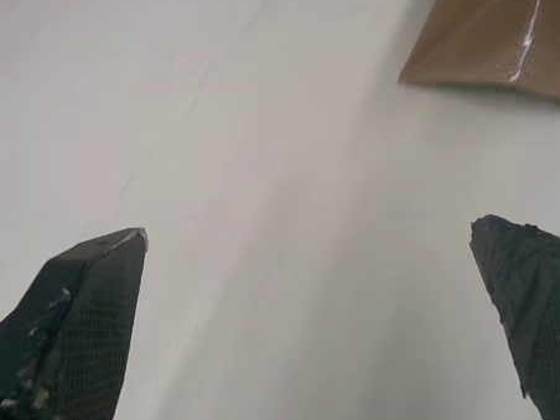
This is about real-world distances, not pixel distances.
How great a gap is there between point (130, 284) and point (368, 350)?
0.11 m

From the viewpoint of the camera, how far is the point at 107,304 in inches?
3.05

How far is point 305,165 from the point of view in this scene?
0.778 ft

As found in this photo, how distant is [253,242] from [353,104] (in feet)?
0.29

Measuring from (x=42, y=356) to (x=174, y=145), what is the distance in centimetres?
21.7

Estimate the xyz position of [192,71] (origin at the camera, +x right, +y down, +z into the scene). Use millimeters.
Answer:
(-53, -85, 298)

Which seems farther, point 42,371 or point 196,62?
point 196,62

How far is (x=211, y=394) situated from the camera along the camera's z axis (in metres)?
0.19

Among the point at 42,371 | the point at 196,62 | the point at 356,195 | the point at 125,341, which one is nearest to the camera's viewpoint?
the point at 42,371

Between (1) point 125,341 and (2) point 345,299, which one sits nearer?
(1) point 125,341

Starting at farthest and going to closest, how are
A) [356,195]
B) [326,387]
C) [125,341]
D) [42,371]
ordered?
[356,195] > [326,387] > [125,341] > [42,371]

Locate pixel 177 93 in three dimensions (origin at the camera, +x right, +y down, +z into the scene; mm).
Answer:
(-61, -69, 291)

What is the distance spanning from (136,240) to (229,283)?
12.3 centimetres

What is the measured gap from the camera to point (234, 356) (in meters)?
0.20

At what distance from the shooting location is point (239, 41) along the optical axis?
30.2 centimetres

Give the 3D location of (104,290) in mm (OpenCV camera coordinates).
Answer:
(-27, 13, 77)

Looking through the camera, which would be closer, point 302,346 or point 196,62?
point 302,346

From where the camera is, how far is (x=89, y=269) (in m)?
0.07

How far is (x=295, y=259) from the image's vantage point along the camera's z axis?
21.1cm

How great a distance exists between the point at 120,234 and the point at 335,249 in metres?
0.13

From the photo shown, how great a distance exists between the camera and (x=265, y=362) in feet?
0.62

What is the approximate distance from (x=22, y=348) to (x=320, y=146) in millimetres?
194

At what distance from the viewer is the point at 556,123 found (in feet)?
0.69
